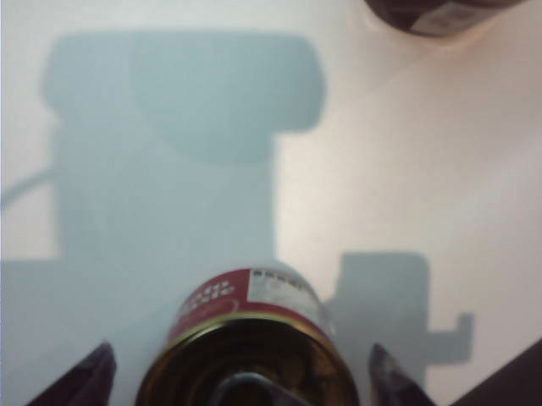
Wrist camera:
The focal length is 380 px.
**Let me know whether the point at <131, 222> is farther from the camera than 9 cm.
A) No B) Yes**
B

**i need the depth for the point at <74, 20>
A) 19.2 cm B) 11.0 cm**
B

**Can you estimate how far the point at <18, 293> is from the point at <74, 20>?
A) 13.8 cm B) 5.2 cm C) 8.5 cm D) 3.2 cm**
C

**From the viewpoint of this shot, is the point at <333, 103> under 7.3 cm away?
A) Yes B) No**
B

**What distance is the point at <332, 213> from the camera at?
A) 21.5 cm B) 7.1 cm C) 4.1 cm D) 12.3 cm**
D

